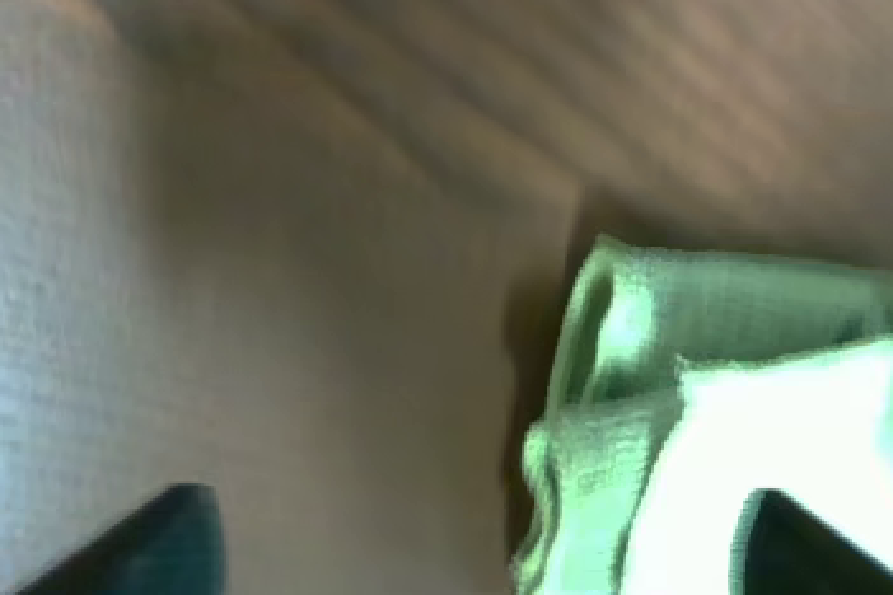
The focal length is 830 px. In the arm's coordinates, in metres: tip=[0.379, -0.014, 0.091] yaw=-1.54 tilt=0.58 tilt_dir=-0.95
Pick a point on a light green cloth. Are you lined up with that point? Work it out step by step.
Light green cloth: at (759, 375)
Where the gripper would land: (244, 324)
Offset right in the image ≈ 0.101 m
Offset up in the image ≈ -0.010 m
Image right, in the arm's axes = (cos(yaw), sin(yaw)) = (cos(-1.54), sin(-1.54)) = (0.031, -1.000)
Image up, in the arm's axes = (-sin(yaw), cos(yaw)) = (1.000, 0.031)
Move = offset right * image right + offset up * image up = 0.101 * (0.031, -1.000) + (-0.010) * (1.000, 0.031) = (-0.007, -0.101) m
New position = tip + move = (0.379, -0.014) + (-0.007, -0.101) = (0.372, -0.115) m
Distance to move = sqrt((-0.007)^2 + (-0.101)^2) = 0.101 m
Lined up (within 0.02 m)? 0.101 >= 0.02, so no
